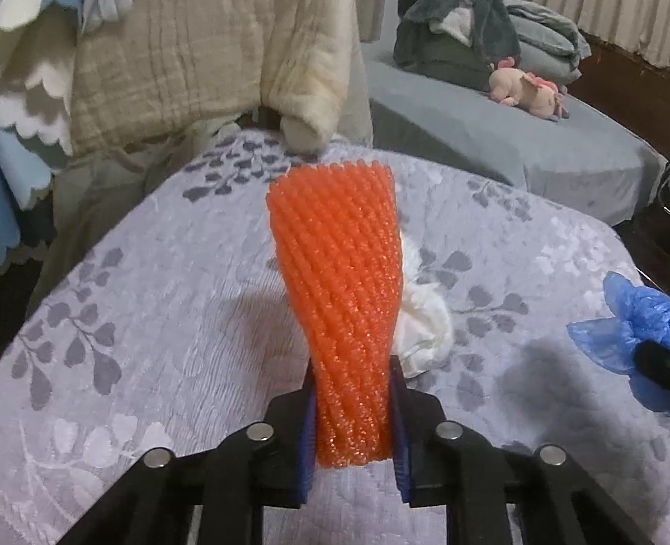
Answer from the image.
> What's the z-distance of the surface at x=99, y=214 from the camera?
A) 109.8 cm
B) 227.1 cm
A
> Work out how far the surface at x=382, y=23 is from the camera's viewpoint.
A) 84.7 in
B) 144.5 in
A
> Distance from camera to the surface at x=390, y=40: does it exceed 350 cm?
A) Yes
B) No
B
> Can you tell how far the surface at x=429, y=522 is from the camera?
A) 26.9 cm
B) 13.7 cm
B
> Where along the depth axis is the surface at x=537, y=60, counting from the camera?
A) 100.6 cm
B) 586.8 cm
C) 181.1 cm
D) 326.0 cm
A
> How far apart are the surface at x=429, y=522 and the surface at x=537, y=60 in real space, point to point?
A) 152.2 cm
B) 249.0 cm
A
